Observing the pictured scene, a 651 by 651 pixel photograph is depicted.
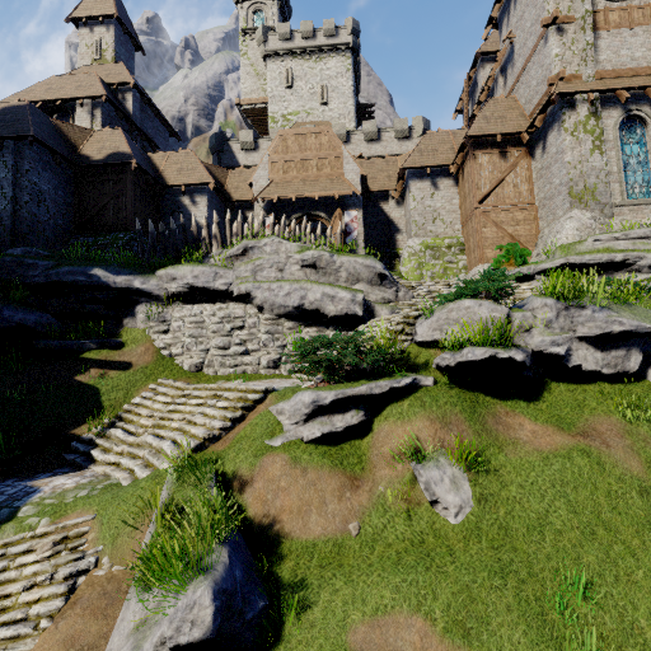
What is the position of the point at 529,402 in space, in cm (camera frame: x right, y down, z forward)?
(456, 171, 888)

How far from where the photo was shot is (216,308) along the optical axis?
15341mm

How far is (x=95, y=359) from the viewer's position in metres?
14.4

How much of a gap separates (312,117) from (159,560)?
47.9 metres

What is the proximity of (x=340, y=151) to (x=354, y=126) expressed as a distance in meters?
24.1

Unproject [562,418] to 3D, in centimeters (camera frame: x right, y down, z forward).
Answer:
(504, 198, 843)

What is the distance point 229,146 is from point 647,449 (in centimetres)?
4148

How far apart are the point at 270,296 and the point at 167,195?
1430cm

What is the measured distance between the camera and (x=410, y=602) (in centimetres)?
584

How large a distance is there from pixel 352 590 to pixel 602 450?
208 inches

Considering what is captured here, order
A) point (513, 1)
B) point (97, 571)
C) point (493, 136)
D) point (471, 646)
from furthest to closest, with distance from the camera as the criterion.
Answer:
point (513, 1), point (493, 136), point (97, 571), point (471, 646)

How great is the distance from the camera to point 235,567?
606cm

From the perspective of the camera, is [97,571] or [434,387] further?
[434,387]

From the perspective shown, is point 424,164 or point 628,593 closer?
point 628,593

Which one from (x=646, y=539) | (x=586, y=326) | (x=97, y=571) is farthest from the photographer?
(x=586, y=326)

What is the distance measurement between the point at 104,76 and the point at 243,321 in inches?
1021

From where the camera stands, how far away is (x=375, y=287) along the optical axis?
16.1 meters

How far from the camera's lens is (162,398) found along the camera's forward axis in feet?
42.2

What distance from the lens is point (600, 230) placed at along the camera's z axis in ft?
53.0

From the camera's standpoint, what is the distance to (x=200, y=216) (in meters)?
24.6

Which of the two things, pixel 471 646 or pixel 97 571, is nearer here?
pixel 471 646

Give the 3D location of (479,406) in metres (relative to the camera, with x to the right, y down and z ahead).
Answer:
(3.34, 1.73, 8.64)

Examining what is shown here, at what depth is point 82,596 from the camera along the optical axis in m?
6.68
